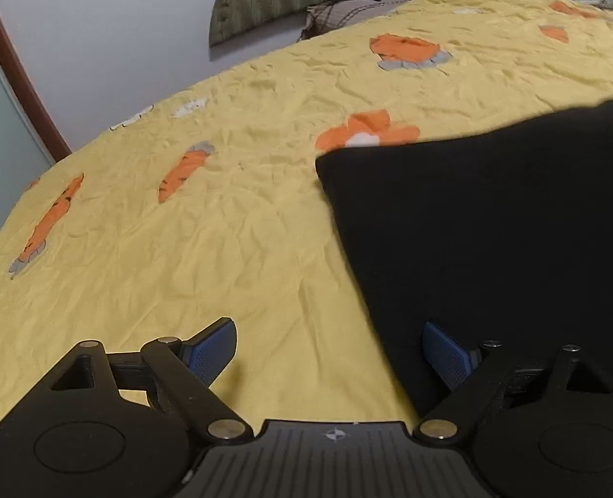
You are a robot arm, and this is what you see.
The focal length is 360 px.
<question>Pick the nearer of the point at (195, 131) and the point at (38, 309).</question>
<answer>the point at (38, 309)</answer>
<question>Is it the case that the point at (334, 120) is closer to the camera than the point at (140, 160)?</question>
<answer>yes</answer>
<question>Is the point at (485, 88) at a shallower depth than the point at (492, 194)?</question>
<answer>no</answer>
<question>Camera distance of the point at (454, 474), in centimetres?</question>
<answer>~4.7 cm</answer>
